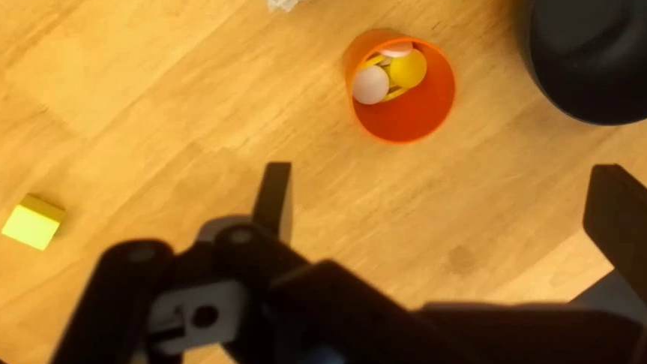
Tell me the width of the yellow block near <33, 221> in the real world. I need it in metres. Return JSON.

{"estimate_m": 0.037}

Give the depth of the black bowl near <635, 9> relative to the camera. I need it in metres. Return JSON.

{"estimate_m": 0.463}

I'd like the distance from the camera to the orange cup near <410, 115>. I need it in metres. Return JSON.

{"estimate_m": 0.412}

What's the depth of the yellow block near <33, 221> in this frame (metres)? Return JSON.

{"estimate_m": 0.438}

